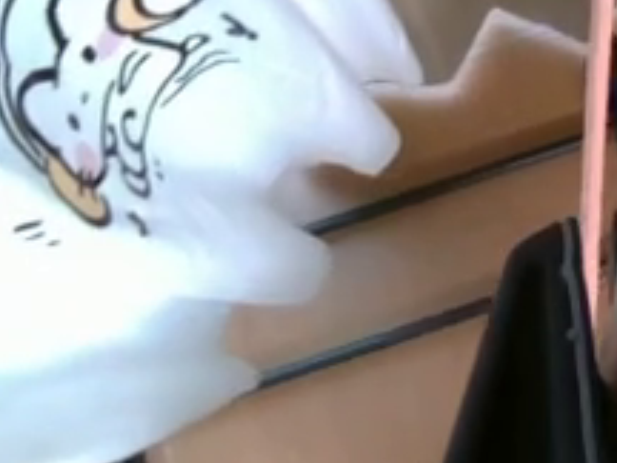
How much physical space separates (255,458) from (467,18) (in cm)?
60.4

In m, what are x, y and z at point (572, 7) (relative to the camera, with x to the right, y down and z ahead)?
(0.317, -0.269, 1.092)

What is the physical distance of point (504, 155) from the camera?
3.898 ft

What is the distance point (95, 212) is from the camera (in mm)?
486

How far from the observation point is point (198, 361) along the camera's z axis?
77.6cm

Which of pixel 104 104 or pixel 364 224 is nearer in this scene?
pixel 104 104

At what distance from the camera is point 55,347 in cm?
50.8

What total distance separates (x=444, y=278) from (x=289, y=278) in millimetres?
407

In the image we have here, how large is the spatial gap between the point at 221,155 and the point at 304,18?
12.8 cm

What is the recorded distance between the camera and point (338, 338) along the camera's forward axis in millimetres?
1199

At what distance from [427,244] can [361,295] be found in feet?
0.349

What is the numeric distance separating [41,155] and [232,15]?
0.147 meters

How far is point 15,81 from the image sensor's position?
0.443 meters

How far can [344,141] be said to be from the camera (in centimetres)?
77.7

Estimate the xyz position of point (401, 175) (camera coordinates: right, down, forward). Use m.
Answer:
(0.126, -0.071, 1.216)

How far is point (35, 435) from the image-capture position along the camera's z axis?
0.484 metres

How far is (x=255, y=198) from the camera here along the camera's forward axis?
2.517 feet

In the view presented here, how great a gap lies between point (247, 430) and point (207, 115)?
0.666m

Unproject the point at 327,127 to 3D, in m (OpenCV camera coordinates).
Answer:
(0.019, -0.079, 0.738)

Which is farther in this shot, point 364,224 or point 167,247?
point 364,224
